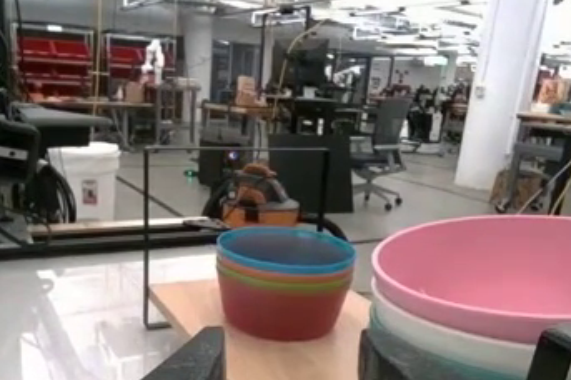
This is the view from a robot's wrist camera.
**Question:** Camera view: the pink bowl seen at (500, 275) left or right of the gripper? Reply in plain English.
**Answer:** In this image, the pink bowl seen at (500, 275) sits on the gripper's right.

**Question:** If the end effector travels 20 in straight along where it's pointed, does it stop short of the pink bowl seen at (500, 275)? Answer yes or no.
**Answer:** No

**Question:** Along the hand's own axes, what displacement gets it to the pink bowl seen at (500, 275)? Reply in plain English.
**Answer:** The hand-frame displacement from the fingertips to the pink bowl seen at (500, 275) is 5.8 in right, 2.7 in down and 8.2 in forward.

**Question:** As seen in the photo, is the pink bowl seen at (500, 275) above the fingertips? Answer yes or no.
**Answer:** Yes.

